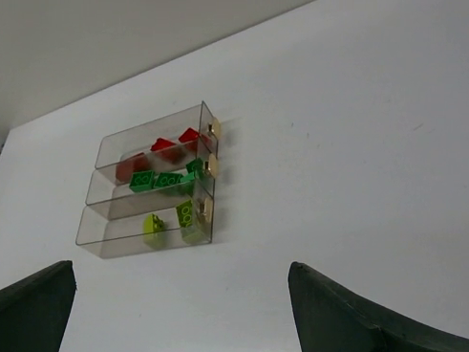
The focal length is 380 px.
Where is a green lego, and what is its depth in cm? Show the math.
Position in the image: (153, 223)
Endpoints: (154, 214), (154, 249)
Size in pixels = 249 - 214 = 35 px
Physical size ≈ 5.6 cm
Distance from the camera = focal length · physical size / size in pixels = 380 · 5.6 / 35 = 60.8 cm
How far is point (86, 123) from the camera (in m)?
0.903
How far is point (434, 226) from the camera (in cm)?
43.5
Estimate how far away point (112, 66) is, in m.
0.892
